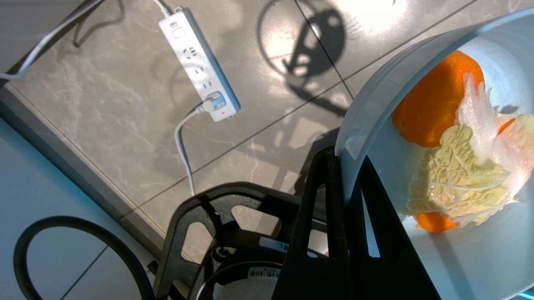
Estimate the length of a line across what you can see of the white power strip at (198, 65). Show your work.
Actual size ≈ 6.0 cm
Edges: (186, 72), (214, 57)
Size in the image = √((214 − 186)² + (72 − 57)²) = 32 px
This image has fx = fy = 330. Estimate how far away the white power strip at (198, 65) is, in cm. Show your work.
Depth = focal length × actual size / size in the image = 330 × 6.0 / 32 = 61.9 cm
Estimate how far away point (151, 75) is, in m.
0.66
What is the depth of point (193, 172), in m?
0.76
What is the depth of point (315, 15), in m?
0.60
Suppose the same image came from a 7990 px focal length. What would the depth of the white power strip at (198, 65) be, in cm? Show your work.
Depth = focal length × actual size / size in the image = 7990 × 6.0 / 32 = 1498.1 cm
